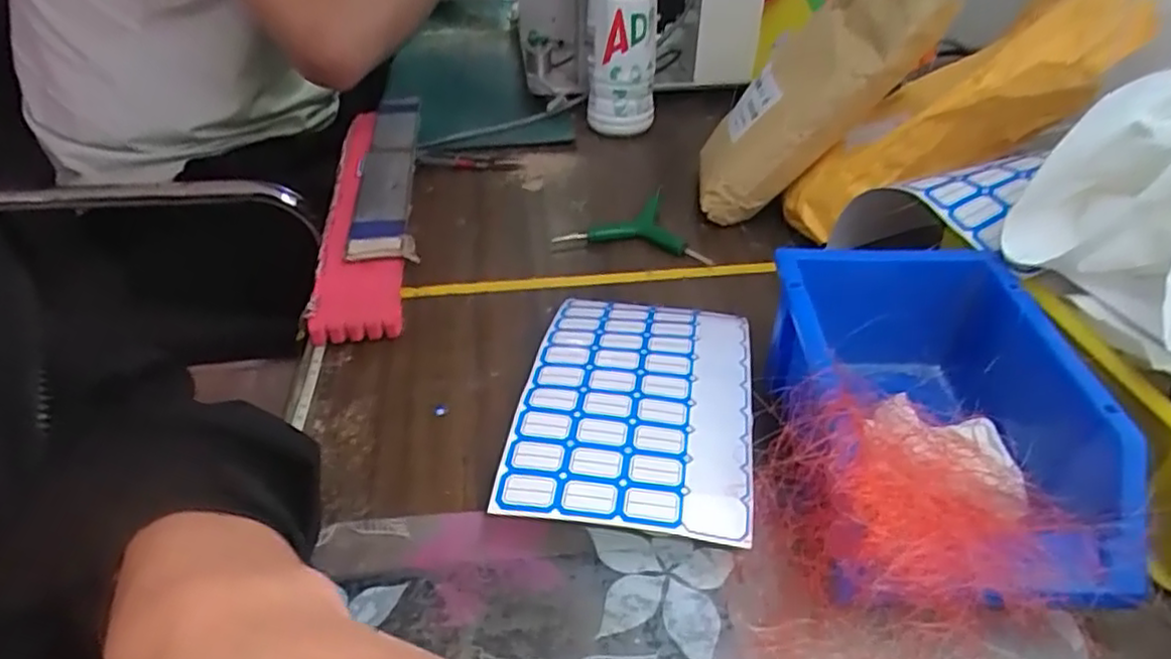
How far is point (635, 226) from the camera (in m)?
0.556
